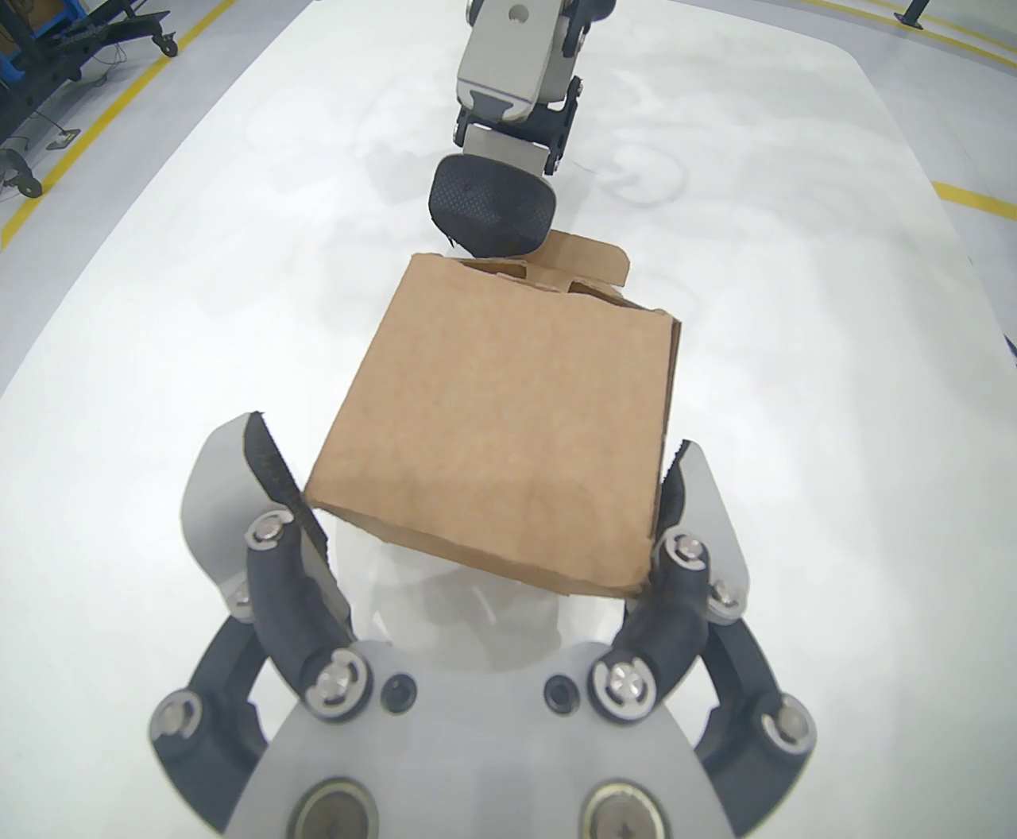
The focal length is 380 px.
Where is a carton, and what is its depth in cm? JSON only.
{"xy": [510, 430], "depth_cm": 9.3}
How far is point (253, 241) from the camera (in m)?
0.226
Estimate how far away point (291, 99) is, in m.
0.285
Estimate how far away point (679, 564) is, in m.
0.078
